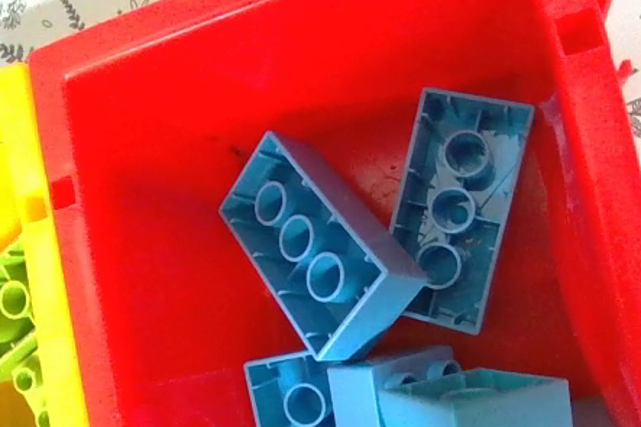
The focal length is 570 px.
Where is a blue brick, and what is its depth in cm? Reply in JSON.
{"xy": [468, 139], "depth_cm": 15.5}
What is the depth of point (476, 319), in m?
0.154
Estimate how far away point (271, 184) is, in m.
0.164
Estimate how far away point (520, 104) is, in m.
0.150
